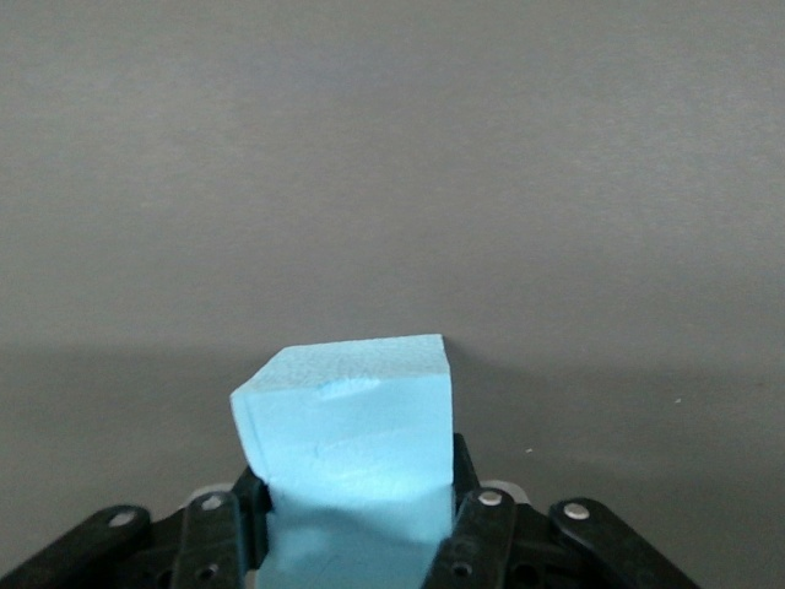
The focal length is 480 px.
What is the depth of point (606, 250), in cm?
17.6
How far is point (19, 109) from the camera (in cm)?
17.8
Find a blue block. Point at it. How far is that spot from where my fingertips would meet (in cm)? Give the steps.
Where the fingertips would meet: pixel (366, 479), depth ≈ 16.4 cm
Blue block: pixel (345, 422), depth ≈ 12.5 cm
Ahead = object depth − fingertip depth = 12.5 − 16.4 = -3.9 cm
Right of the fingertips ≈ -0.3 cm
Down from the fingertips ≈ -3.0 cm
Total distance = √(ahead² + right² + down²) = √((-3.9)² + (-0.3)² + (-3.0)²) = 4.9 cm
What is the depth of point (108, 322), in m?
0.184
